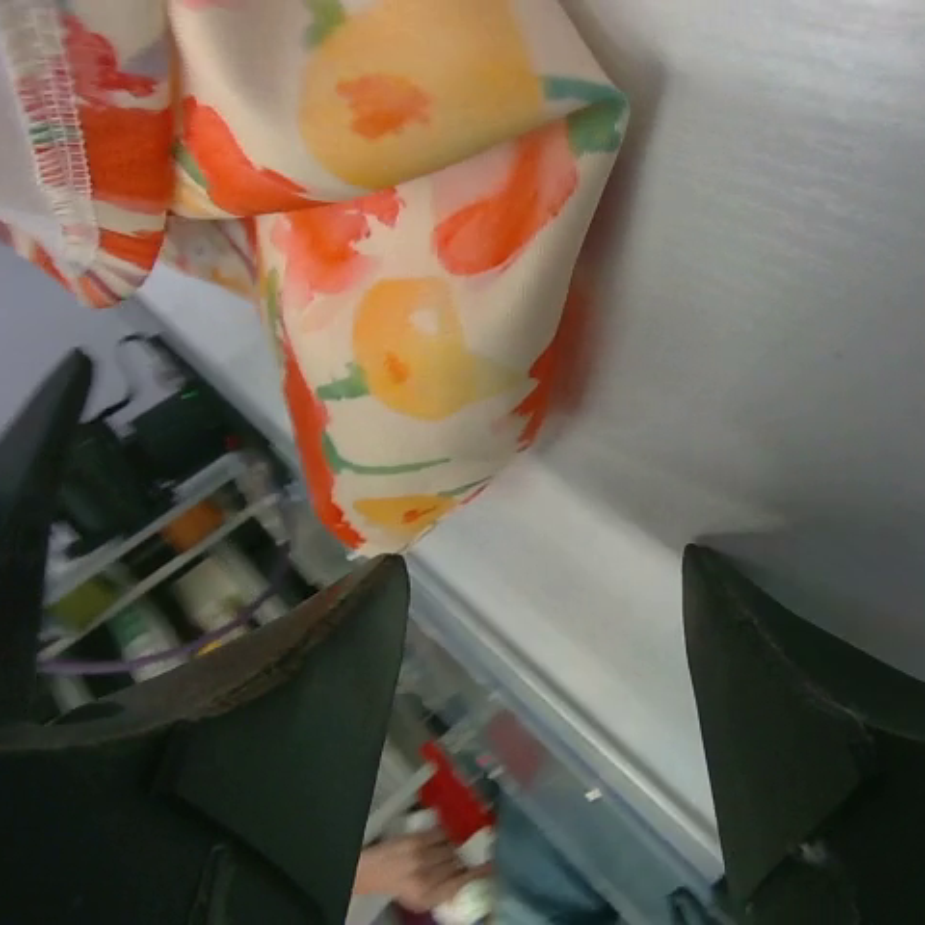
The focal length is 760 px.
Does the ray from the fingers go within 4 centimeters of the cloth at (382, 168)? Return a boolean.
false
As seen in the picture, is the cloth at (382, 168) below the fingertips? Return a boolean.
false
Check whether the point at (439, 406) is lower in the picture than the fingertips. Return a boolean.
false
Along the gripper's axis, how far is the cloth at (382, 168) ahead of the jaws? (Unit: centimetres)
about 0.7 centimeters
